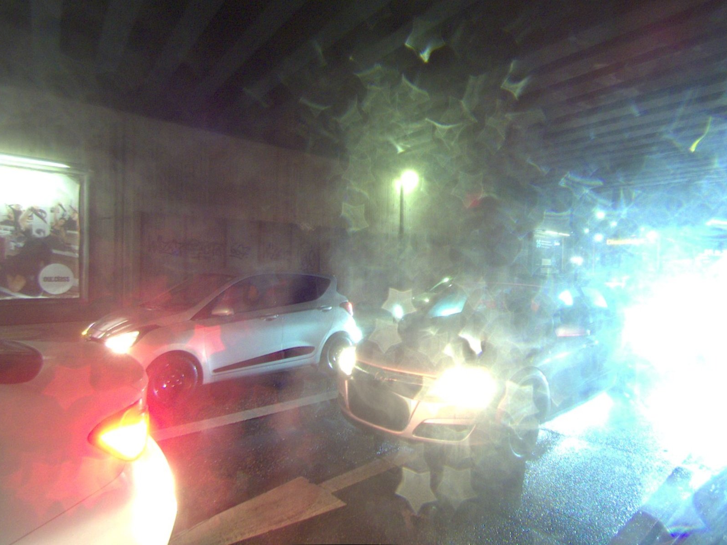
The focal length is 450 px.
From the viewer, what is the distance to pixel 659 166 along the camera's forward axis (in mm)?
17382

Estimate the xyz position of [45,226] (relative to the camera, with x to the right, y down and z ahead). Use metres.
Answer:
(-6.48, -0.90, 8.94)

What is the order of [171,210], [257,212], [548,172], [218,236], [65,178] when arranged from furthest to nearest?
[548,172], [257,212], [218,236], [171,210], [65,178]

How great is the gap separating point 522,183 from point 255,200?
561 inches

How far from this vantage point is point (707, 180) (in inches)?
788

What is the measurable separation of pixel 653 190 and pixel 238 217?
20331 mm

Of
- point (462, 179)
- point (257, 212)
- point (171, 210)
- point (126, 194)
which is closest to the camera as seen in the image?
point (126, 194)

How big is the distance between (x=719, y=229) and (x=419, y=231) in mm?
78884

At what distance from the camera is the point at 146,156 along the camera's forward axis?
34.1 feet

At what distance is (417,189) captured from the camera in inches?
683

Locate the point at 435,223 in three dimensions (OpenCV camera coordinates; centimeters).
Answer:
(289, -190, 1817)

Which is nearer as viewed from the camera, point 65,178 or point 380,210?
point 65,178

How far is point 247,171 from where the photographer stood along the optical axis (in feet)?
40.1

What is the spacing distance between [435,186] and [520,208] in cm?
696

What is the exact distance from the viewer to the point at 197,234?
1133 cm

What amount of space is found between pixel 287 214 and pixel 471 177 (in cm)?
991

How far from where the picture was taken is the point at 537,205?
79.8 ft

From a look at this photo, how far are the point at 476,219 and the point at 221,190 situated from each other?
40.1ft

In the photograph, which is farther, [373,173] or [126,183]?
[373,173]

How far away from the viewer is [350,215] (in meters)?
14.9

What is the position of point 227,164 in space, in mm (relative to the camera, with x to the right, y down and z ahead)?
(-3608, -2759, 11835)

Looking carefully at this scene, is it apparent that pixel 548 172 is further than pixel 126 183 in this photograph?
Yes

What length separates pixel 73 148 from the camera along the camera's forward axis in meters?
9.32
